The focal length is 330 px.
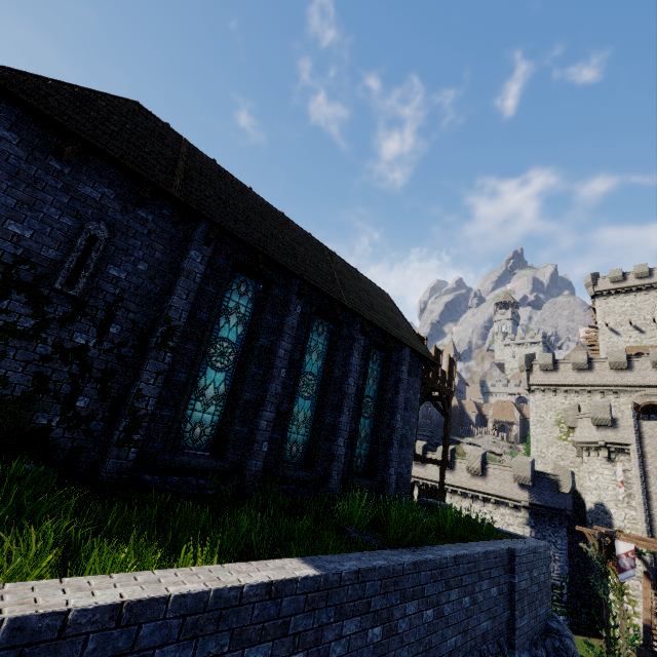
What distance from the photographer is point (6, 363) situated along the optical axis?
18.3 ft

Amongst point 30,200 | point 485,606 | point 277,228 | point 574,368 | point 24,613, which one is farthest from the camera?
point 574,368

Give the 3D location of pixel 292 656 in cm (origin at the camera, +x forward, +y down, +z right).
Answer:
(363, 363, -40)

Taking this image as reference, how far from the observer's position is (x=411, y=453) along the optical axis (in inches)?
542

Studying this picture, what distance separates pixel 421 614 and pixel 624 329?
169 feet

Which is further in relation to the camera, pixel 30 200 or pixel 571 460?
pixel 571 460

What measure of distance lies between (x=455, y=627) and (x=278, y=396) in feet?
19.4

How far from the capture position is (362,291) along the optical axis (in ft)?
44.8

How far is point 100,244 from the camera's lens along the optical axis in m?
6.64

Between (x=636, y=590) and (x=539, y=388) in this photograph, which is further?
(x=539, y=388)

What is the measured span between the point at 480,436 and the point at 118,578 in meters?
75.5

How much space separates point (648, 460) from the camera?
86.4ft

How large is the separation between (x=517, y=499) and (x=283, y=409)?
91.2ft

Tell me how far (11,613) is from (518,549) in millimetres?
10171

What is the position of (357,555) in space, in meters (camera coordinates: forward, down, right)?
(5.04, 3.49, 0.45)

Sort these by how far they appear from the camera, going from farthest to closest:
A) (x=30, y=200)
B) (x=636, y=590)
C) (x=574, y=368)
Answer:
(x=574, y=368) > (x=636, y=590) > (x=30, y=200)

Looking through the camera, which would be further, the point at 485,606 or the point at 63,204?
the point at 485,606

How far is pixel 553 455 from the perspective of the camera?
33.4m

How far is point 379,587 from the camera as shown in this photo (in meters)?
4.75

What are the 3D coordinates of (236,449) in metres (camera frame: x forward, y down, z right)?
(8.09, 2.97, -2.26)

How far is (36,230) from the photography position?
19.8ft

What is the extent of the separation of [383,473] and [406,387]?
3375 mm

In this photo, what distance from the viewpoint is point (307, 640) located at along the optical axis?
380cm
